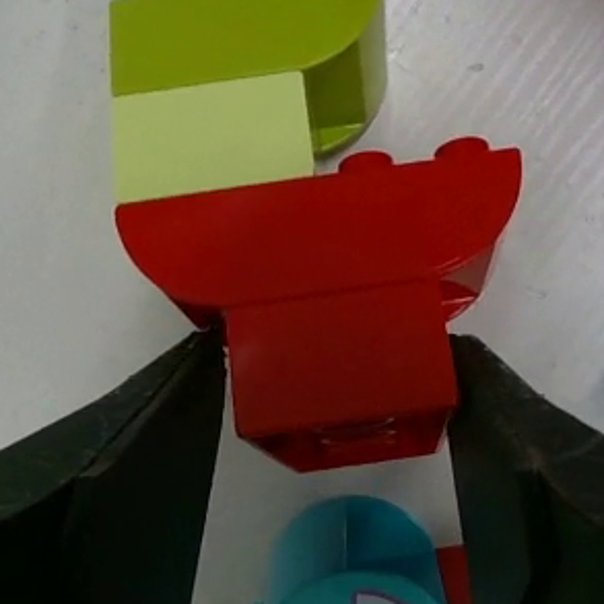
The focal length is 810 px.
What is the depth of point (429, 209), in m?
0.121
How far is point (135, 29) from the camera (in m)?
0.131
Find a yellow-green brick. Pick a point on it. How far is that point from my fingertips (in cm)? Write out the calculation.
Where the fingertips would meet: at (328, 350), depth ≈ 14.9 cm
Yellow-green brick: at (316, 23), depth ≈ 13.0 cm
Forward = object depth - fingertip depth = 13.0 - 14.9 = -1.9 cm
Right of the fingertips ≈ -0.1 cm
Down from the fingertips ≈ -5.5 cm
Straight-line distance = √(forward² + right² + down²) = √((-1.9)² + (-0.1)² + (-5.5)²) = 5.8 cm
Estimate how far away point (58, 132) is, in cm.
16.5
